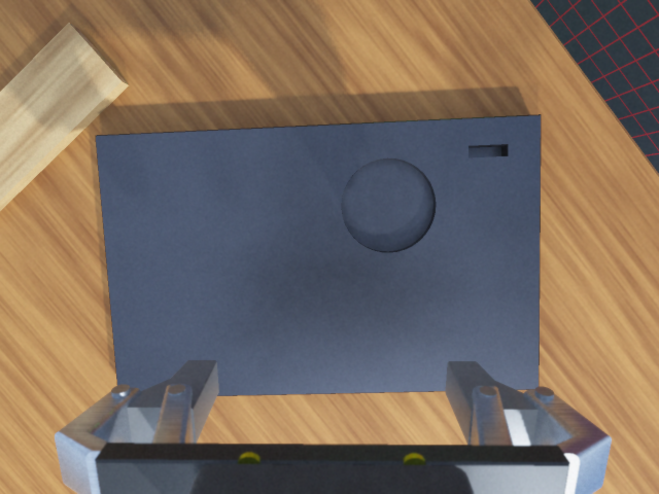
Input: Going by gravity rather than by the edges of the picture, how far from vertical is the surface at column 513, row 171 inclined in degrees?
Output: 90°
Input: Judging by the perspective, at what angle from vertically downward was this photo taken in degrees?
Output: 6°
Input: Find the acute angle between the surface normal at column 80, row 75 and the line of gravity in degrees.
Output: 0°
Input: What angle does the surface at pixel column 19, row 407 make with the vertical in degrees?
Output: 90°
